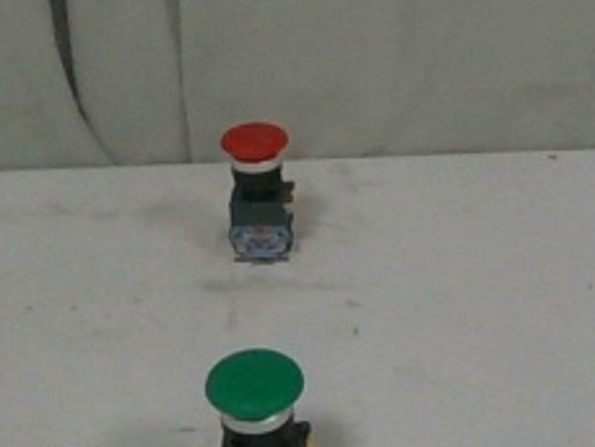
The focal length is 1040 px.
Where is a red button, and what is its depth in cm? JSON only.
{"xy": [253, 141], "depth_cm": 58.5}
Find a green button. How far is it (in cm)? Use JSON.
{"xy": [253, 383], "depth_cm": 40.2}
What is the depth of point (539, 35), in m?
0.66
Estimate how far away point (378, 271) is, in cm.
60.1
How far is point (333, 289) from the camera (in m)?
0.59
